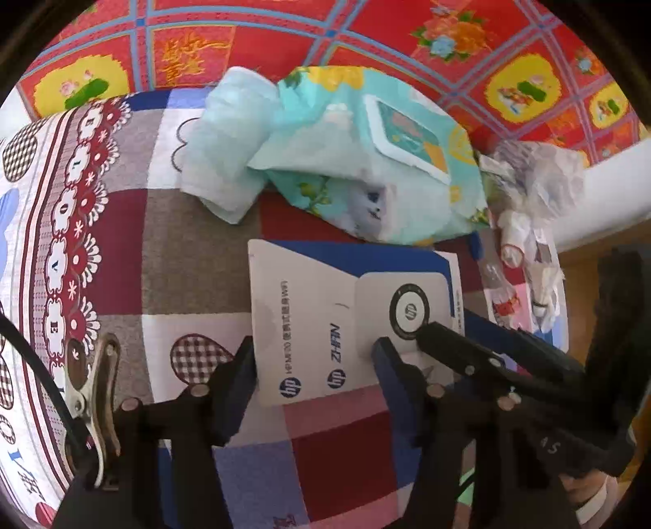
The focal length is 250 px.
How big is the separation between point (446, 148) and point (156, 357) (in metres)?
0.29

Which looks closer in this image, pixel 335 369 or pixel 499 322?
pixel 335 369

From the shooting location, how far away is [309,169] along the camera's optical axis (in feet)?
0.44

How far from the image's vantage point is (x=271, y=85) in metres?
0.15

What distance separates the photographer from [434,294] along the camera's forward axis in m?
0.14

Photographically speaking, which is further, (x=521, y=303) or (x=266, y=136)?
(x=521, y=303)

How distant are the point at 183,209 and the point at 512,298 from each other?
0.997 ft

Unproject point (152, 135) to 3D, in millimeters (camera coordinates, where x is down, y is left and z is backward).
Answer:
(-104, 118, -131)

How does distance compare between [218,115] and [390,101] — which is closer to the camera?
[218,115]

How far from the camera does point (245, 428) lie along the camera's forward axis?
0.392ft

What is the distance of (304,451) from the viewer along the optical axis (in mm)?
127

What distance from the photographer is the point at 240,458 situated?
0.11 metres

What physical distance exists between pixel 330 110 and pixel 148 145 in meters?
0.13

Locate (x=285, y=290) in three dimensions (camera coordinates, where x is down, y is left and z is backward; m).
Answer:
(0.006, 0.012, -0.107)

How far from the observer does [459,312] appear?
0.15 m

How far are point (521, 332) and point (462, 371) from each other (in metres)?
0.09

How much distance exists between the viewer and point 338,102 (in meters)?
0.13
